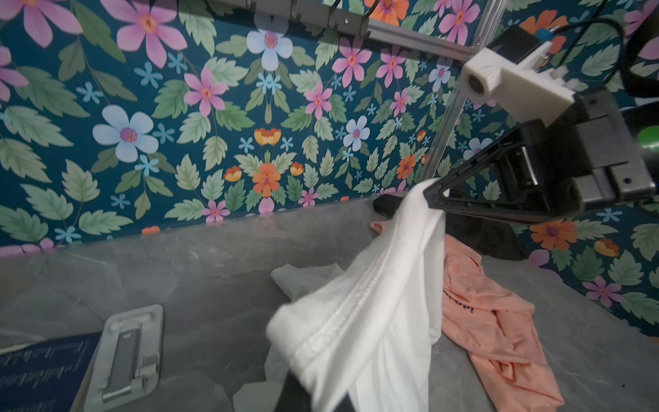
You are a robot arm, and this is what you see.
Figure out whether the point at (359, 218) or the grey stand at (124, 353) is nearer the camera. The grey stand at (124, 353) is nearer.
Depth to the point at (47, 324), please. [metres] Maybe 0.307 metres.
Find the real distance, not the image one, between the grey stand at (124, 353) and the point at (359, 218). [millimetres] Best guess: 513 millimetres.
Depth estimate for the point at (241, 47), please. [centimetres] Roughly 41.6 centimetres.
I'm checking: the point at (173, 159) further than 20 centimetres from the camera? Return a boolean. True
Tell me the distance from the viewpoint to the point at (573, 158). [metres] The point at (573, 158) sits about 0.141 metres away.
